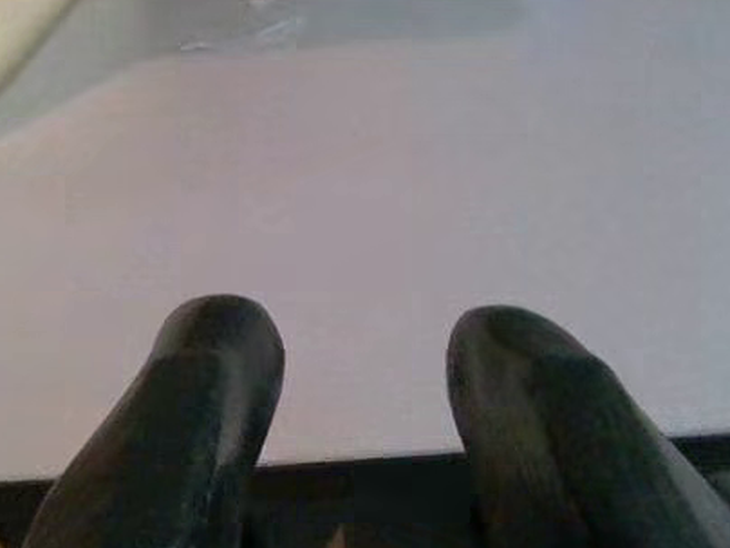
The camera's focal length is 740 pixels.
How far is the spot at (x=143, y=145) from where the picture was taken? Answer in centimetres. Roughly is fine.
roughly 33 centimetres
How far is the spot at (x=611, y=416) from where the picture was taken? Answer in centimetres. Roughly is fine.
roughly 7 centimetres
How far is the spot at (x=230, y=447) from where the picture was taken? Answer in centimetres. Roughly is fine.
roughly 7 centimetres
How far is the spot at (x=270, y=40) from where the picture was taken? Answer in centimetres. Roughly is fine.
roughly 43 centimetres
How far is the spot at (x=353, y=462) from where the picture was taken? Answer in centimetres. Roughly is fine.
roughly 18 centimetres
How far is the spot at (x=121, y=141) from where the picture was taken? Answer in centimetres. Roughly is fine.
roughly 34 centimetres
